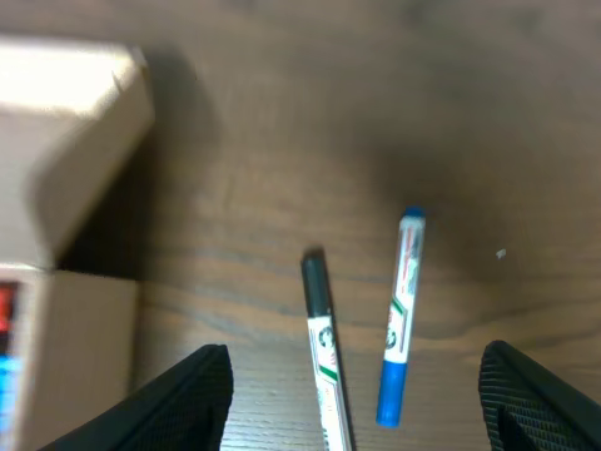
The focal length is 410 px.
Input: What distance is the blue-capped marker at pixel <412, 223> from the robot's fingertips?
[A] 0.395 m [B] 0.180 m [C] 0.867 m
Output: [B]
Input: What distance is the pen at pixel <334, 421> from the robot's fingertips?
[A] 0.166 m [B] 0.110 m
Output: [A]
Input: What distance is the black cap from the robot's fingertips?
[A] 0.091 m [B] 0.293 m [C] 0.164 m
Output: [C]
